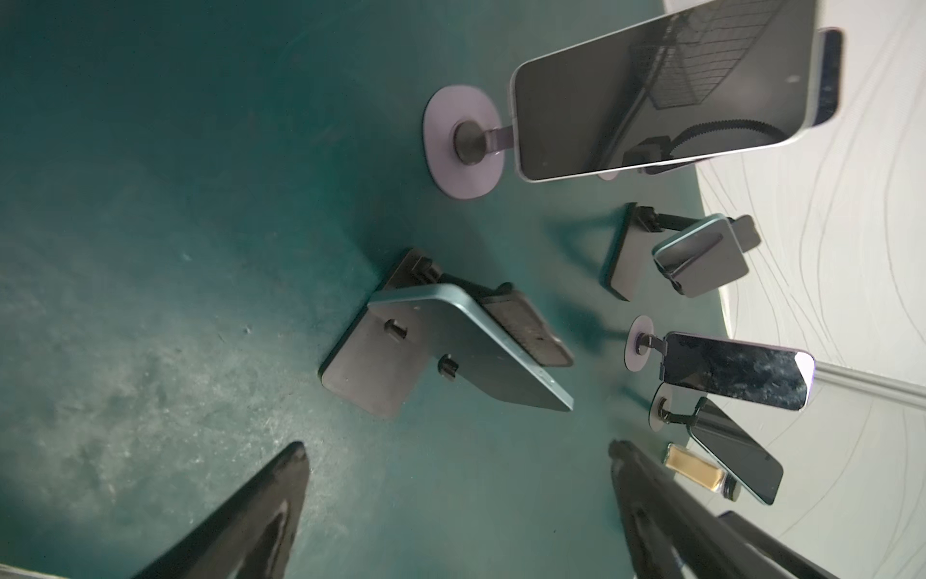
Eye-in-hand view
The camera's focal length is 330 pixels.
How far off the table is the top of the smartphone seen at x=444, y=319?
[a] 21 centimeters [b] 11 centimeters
b
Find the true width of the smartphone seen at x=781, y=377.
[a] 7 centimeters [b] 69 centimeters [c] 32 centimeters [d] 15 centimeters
a
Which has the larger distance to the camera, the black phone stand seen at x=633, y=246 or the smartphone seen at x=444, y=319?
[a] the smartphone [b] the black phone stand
b
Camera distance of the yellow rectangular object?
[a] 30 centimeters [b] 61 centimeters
b
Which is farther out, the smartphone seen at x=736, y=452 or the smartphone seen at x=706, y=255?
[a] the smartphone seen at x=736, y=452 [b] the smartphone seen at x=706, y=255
a
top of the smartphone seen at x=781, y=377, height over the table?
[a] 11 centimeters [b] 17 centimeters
b
